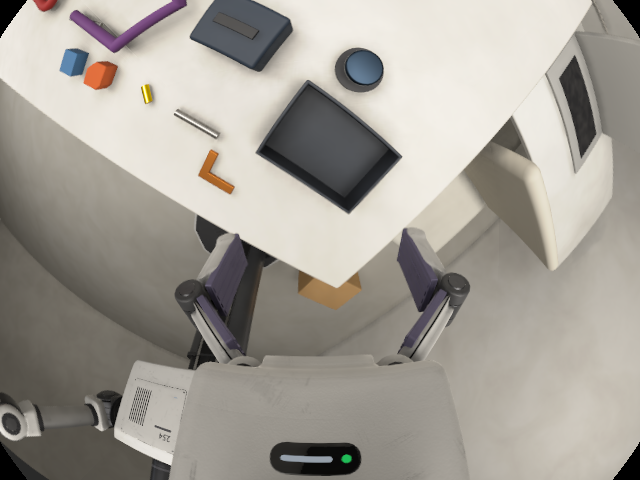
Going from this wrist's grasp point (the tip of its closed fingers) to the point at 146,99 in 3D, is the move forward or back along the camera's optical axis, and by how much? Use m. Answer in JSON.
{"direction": "forward", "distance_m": 0.127}

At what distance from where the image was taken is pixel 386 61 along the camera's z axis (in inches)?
10.77

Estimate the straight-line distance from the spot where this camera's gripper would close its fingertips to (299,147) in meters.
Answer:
0.270

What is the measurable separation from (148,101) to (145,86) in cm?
3.0

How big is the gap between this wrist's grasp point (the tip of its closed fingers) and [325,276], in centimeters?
41.5

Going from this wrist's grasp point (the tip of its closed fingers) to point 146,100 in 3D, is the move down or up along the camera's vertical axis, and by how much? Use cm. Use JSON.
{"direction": "up", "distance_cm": 24.8}

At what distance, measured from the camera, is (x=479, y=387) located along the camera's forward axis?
994 mm

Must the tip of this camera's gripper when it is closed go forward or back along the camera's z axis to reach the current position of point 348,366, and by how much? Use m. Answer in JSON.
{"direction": "back", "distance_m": 0.081}

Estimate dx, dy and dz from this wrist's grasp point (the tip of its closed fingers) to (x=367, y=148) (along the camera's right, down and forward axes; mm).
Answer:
(79, -158, 221)

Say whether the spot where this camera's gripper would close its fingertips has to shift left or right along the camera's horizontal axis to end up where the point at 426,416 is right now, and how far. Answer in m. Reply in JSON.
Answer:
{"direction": "right", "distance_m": 0.024}

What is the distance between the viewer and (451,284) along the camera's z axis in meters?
0.087

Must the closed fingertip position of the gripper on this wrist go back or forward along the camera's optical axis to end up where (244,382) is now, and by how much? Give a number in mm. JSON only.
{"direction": "back", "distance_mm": 89}

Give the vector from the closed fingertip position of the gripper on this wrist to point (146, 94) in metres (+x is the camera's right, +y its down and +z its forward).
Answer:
(-0.304, -0.258, 0.122)

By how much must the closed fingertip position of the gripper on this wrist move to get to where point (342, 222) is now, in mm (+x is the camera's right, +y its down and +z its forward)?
(44, -39, 317)

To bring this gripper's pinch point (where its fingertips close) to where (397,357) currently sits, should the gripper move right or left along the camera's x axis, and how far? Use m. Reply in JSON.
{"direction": "right", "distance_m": 0.024}

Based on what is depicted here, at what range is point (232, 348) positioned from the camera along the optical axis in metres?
0.074

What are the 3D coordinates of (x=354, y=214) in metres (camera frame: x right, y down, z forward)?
(0.068, -0.050, 0.444)

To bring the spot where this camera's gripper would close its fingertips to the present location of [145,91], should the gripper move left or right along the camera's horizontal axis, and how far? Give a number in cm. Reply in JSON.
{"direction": "left", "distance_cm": 30.5}
